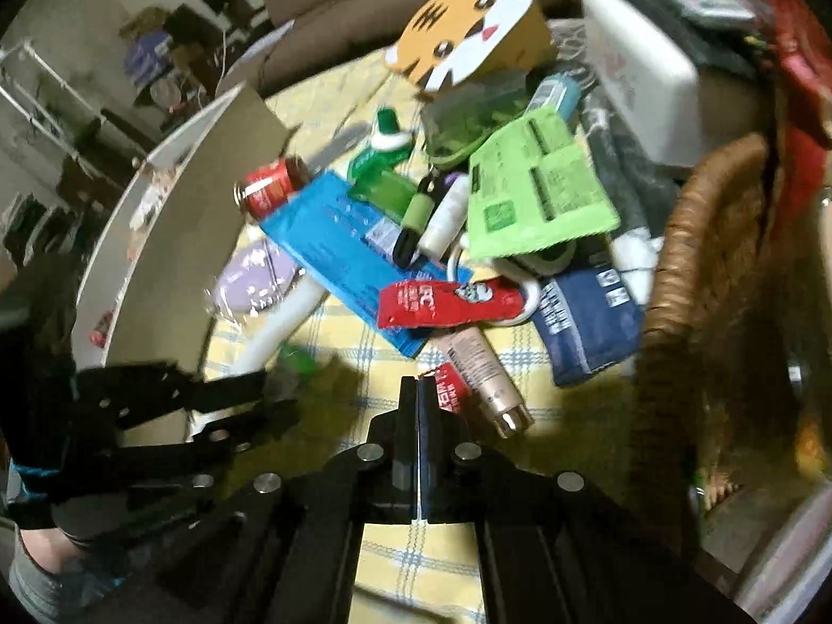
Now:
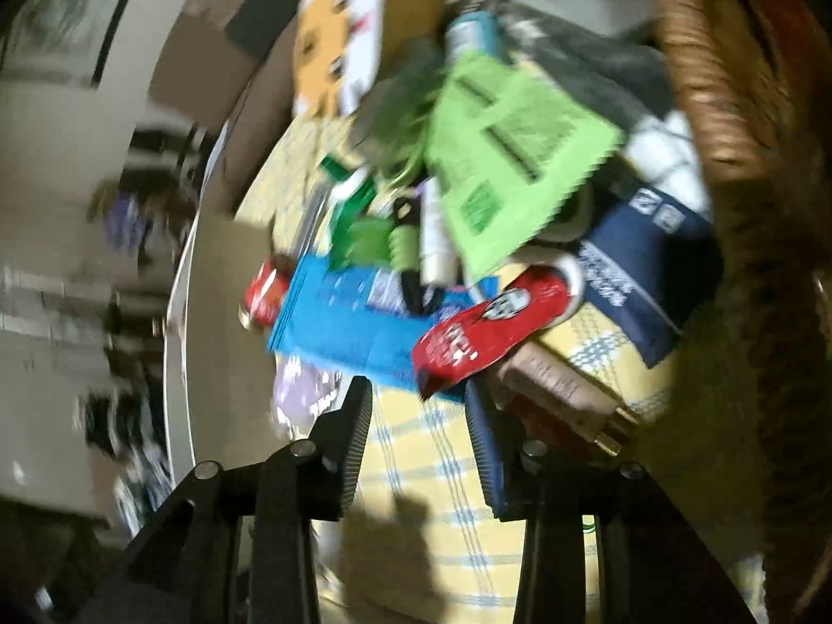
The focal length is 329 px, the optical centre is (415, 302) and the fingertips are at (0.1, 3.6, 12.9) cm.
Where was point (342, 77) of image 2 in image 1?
[441, 58]
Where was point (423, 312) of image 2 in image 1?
[406, 266]
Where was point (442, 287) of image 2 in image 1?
[428, 256]
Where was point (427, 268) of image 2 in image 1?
[426, 237]
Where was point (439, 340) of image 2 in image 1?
[411, 291]
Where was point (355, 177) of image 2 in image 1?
[398, 137]
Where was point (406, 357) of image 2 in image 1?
[374, 292]
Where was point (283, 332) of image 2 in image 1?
[280, 223]
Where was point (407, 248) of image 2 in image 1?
[420, 213]
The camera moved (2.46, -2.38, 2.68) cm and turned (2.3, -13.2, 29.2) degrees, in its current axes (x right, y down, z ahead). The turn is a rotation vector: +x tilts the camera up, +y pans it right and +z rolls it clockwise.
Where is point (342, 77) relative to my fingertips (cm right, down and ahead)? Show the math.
Match in image 1: (441, 58)
Lens distortion: too large to triangulate
Depth ≈ 18.5 cm
Right of the camera ≈ -5.0 cm
Down from the camera ≈ -15.6 cm
From the fingertips = (right, down, depth) - fingertips = (-5.0, -15.6, 18.5) - (0.1, 3.6, 12.9) = (-5.1, -19.2, 5.6) cm
Between the fingers? no
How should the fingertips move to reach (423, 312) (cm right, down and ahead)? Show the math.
Match in image 1: (406, 266)
Lens distortion: small
Corrected for the turn = (406, 266) rotated by (-2.3, 13.2, -29.2) degrees = (466, 268)
Parallax in y = 268 - 312 = -44 px
Pixels from centre = 268 - 302 = -34 px
Depth = (focal length · move down - pixels from centre · move ahead) / parallax = (329 · (-2.38) - (-34) · 2.68) / (-44) = (-783.02 - (-91.12)) / (-44) = -691.9 / (-44) = 15.7 cm
Right of the camera = (x - centre x) · depth / focal length = (423 - 415) · 15.7 / 329 = 0.4 cm
Down from the camera = (y - centre y) · depth / focal length = (312 - 302) · 15.7 / 329 = 0.5 cm
From the fingertips = (right, down, depth) - fingertips = (0.4, 0.5, 15.7) - (0.1, 3.6, 12.9) = (0.3, -3.1, 2.8) cm
Between the fingers? no
